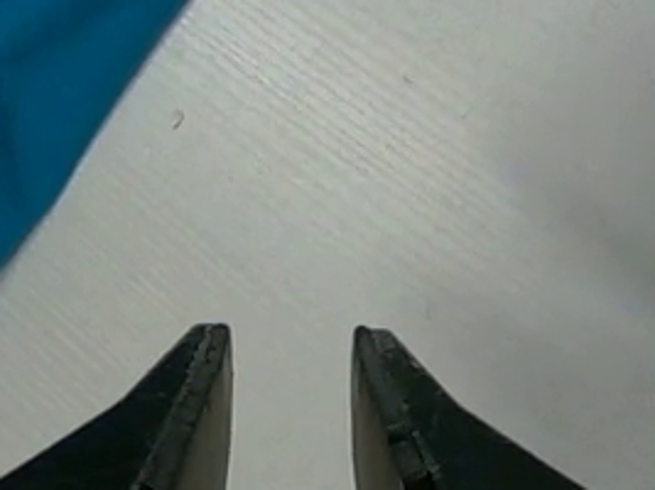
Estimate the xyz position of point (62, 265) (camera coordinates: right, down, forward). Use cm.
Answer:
(-7.5, 0.6, 27.0)

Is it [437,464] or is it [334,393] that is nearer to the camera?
[437,464]

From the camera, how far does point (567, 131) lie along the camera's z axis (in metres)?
0.214

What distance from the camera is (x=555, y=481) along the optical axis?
87mm

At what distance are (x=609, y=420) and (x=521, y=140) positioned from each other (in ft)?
0.226

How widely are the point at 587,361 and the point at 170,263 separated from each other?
109 millimetres

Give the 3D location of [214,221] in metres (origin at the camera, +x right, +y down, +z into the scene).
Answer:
(-0.029, -0.006, 0.250)

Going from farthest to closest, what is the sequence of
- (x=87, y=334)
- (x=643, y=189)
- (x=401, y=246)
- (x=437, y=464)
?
1. (x=87, y=334)
2. (x=401, y=246)
3. (x=643, y=189)
4. (x=437, y=464)

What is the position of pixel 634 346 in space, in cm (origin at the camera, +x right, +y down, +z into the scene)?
(6.9, 2.3, 22.2)

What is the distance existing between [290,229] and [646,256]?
0.277ft

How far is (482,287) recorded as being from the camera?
9.08 inches

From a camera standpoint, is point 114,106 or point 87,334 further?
point 87,334

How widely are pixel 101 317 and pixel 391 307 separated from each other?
8.5 cm

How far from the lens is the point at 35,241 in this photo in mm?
271

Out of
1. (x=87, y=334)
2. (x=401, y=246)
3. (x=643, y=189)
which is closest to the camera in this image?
(x=643, y=189)

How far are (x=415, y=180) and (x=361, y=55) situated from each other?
3.2 cm

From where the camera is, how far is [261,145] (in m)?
0.240

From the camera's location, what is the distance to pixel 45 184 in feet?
0.861

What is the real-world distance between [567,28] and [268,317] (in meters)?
0.103

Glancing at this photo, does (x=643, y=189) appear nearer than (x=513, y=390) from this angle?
Yes

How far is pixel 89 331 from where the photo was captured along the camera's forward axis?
0.897 feet

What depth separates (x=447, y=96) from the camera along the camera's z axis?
22.1cm

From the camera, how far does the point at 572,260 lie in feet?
0.728
